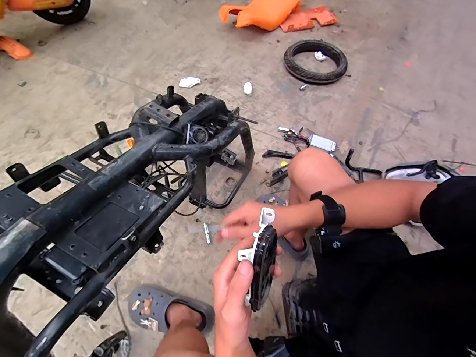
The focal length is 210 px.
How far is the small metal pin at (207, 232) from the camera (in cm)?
79.2
